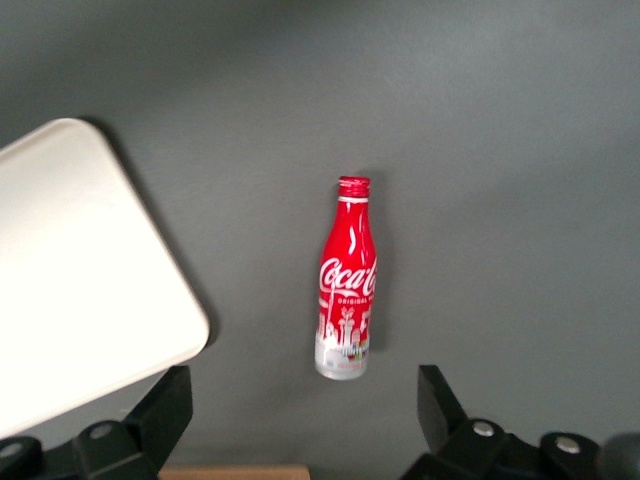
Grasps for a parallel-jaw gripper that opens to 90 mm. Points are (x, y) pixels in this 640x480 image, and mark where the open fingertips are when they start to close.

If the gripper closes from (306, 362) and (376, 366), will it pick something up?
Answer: No

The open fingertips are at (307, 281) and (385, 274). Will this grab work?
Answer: Yes

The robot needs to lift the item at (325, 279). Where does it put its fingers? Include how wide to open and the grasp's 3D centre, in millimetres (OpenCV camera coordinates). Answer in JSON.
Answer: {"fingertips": [[309, 272], [384, 277]], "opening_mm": 70, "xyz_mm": [21, 32, 359]}

